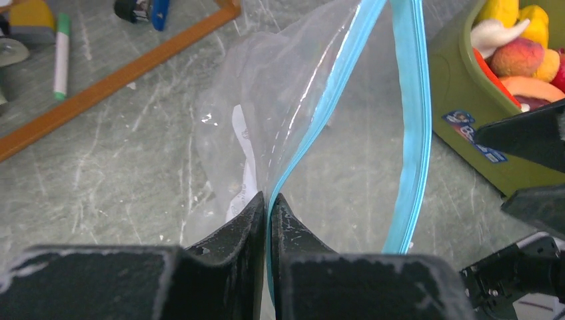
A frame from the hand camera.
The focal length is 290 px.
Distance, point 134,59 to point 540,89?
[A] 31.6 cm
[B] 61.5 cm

[B] 61.5 cm

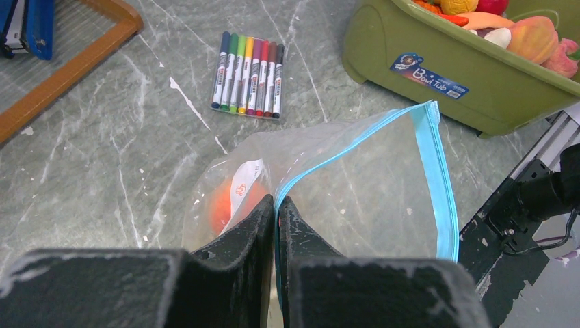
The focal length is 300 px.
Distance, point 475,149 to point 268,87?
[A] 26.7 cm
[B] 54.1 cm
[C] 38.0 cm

[C] 38.0 cm

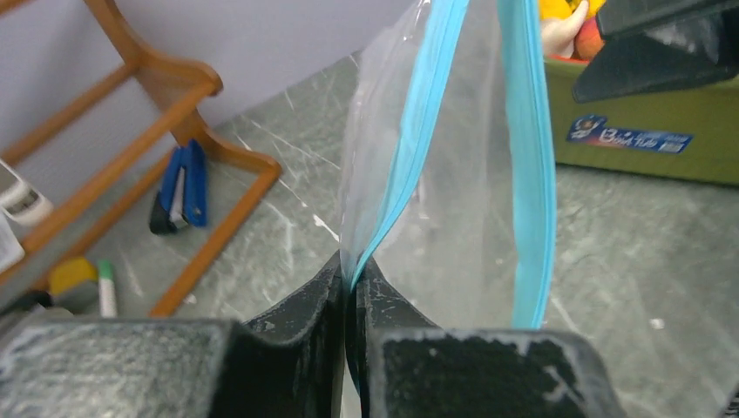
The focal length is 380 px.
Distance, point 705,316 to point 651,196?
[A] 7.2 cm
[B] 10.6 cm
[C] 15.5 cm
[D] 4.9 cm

[C] 15.5 cm

